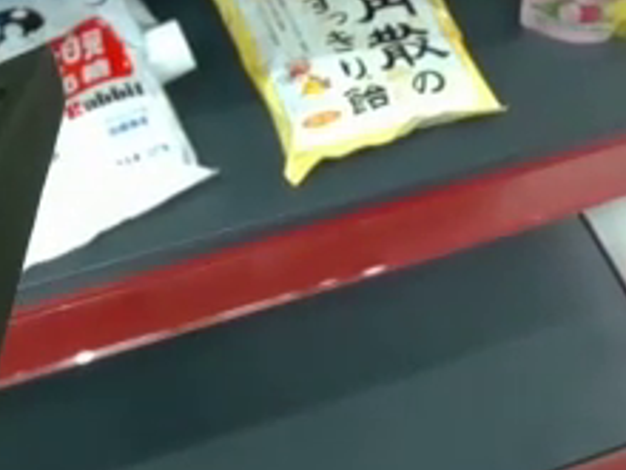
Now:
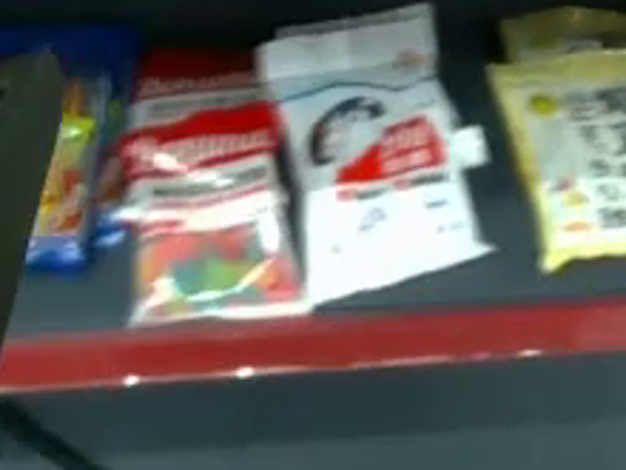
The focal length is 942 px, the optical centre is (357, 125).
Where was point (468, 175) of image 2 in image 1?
[169, 86]
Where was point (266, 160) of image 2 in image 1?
out of view
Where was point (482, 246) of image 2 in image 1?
[198, 170]
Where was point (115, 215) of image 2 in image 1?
out of view
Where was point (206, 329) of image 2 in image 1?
out of view
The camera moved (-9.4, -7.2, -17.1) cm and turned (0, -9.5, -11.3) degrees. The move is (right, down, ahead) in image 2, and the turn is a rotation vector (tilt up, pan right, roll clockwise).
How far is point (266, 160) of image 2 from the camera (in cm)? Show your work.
In image 1: out of view, so can't triangulate
Depth ≈ 68.6 cm
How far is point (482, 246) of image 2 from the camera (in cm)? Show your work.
In image 1: (198, 170)
Lens distortion: small
Corrected for the turn = (198, 170) rotated by (0, 9.5, 11.3) degrees = (349, 153)
Disparity in x = 349 − 482 = -133 px
Pixels from centre = 349 − 357 = -8 px
Depth = (focal length × move right − pixels from centre × move ahead) ÷ disparity = (942 × (-9.4) − (-8) × (-17.1)) ÷ (-133) = (-8854.8 − 136.8) ÷ (-133) = -8991.6 ÷ (-133) = 67.6 cm
